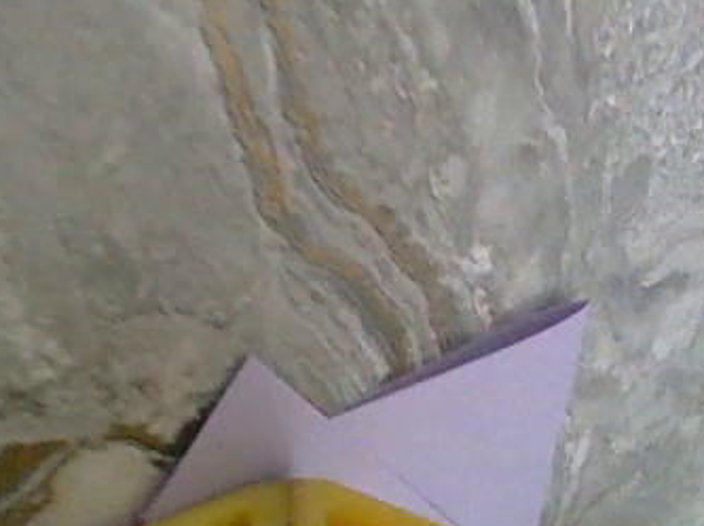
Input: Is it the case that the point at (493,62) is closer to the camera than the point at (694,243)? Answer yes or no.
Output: Yes.
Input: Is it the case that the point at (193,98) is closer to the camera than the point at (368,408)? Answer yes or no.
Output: Yes.
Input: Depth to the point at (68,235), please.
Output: 0.063 meters.
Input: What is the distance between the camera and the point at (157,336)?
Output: 0.073 meters.
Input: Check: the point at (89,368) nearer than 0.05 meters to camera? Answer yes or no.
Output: No.
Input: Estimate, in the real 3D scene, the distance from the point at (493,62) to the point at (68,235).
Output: 0.056 meters.
